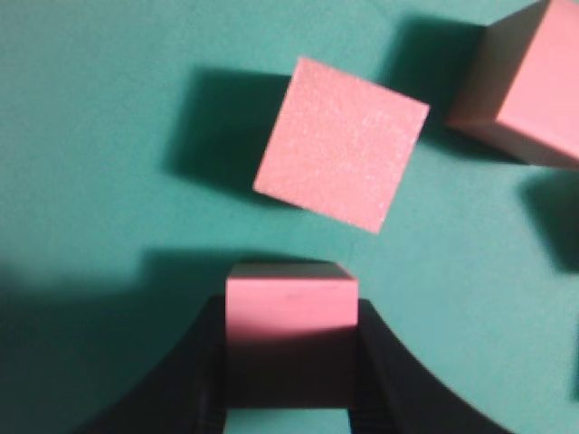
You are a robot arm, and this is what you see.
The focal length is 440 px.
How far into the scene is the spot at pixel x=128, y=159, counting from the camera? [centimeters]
roughly 12.3 centimeters

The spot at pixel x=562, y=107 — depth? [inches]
roughly 3.9 inches

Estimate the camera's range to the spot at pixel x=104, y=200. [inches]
roughly 4.9 inches

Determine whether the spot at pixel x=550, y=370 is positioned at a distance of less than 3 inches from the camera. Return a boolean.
false

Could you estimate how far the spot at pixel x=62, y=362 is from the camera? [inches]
roughly 5.1 inches

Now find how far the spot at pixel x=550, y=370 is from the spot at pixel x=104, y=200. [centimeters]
roughly 14.4 centimeters

